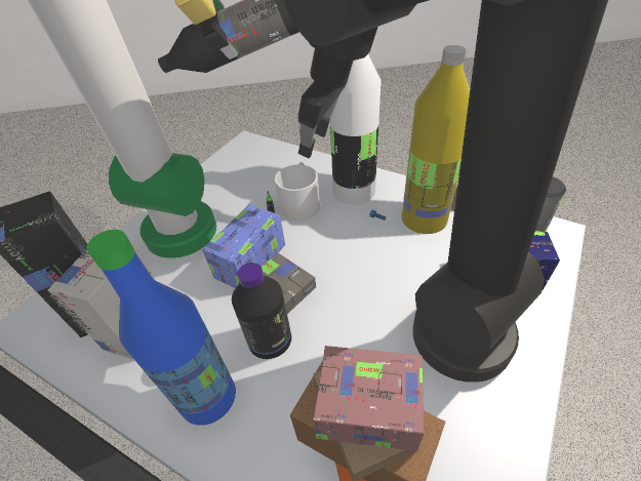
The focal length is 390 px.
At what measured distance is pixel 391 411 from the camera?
0.32 metres

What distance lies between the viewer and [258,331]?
51.6cm

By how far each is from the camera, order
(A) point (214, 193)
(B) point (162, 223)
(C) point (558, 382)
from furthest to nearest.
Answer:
1. (A) point (214, 193)
2. (B) point (162, 223)
3. (C) point (558, 382)

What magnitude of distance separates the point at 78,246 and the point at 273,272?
27.2cm

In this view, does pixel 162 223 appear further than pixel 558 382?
Yes

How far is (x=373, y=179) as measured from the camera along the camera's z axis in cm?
77.8

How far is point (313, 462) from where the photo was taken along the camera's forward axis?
47.1 cm

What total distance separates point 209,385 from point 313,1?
0.43 metres

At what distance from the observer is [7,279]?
1.84 m

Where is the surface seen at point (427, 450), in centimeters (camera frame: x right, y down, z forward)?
(10.2, 20.1, 36.9)

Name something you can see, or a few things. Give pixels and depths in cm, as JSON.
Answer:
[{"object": "mug", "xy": [299, 199], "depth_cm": 73.4}, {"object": "box", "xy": [370, 398], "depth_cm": 33.2}, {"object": "bottle", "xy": [262, 312], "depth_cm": 49.1}]

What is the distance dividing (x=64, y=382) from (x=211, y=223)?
0.33 metres

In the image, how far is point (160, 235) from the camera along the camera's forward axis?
71.5 cm

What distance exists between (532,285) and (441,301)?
11.3 cm

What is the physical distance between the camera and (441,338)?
50.8 cm

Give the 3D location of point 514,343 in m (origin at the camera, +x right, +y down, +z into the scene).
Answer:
(0.263, 0.140, 0.524)

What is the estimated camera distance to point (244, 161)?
92.4 centimetres
